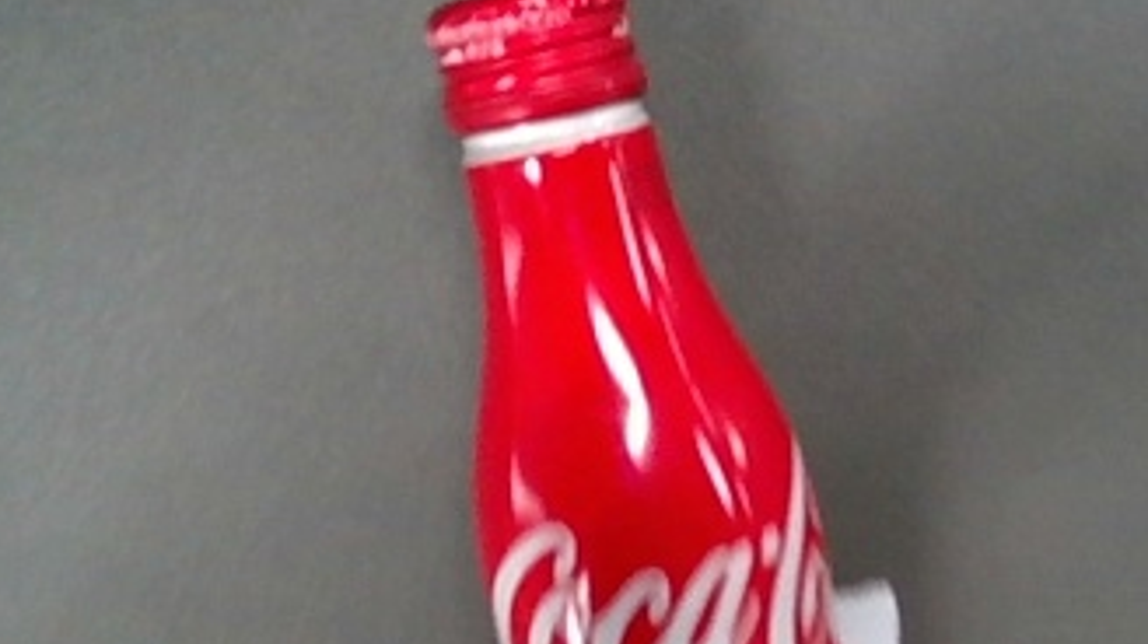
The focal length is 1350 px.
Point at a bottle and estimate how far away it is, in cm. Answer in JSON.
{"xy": [656, 607], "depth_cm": 17.8}
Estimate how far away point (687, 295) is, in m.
0.181
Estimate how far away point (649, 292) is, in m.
0.177
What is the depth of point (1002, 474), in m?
0.226
